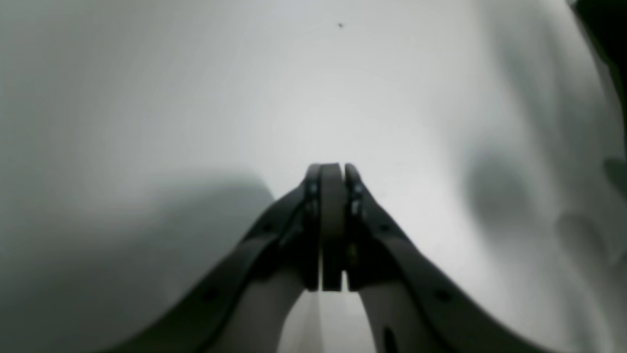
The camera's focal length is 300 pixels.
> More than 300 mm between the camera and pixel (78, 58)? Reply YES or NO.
NO
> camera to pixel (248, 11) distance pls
From the lens, pixel (248, 11) is about 156 mm away.
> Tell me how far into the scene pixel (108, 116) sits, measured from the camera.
The distance between the lens and pixel (108, 116) is 140 mm.
